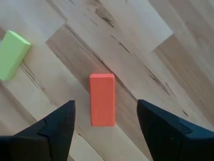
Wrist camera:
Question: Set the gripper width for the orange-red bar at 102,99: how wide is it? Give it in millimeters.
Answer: 29 mm

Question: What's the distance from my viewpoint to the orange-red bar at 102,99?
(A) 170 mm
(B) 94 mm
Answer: A

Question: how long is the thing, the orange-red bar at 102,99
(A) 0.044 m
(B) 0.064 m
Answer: B

